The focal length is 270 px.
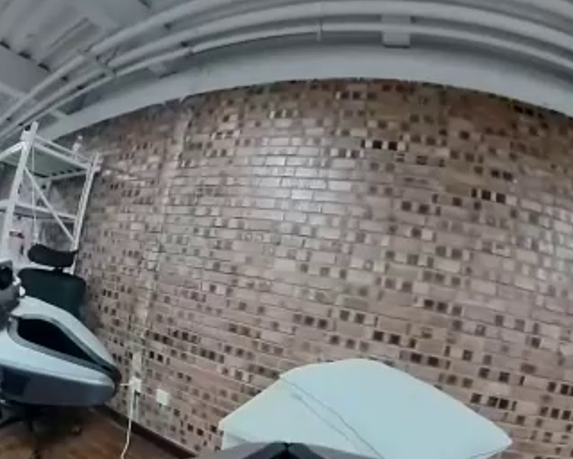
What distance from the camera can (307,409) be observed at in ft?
2.548

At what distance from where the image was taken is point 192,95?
1843mm

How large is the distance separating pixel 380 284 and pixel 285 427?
0.735 metres

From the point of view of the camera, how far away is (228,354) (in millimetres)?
1272

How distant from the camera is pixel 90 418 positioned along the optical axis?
1.322 meters

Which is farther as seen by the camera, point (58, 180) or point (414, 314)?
point (58, 180)

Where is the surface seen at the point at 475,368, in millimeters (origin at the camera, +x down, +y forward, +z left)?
(542, 904, -822)

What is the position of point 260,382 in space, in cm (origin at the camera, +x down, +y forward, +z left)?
(74.4, 117.7, 13.4)

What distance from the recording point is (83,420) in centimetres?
127.8

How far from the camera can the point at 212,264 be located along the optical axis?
1.439 metres

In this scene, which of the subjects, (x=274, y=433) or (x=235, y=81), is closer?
(x=274, y=433)

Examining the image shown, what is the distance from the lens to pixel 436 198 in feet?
3.828

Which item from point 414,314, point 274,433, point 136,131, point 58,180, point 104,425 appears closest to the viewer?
point 274,433

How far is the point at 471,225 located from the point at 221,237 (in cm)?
122.7

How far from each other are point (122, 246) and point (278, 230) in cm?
113.9

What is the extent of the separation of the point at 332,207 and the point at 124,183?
1.508 meters

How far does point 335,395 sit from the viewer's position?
0.708m
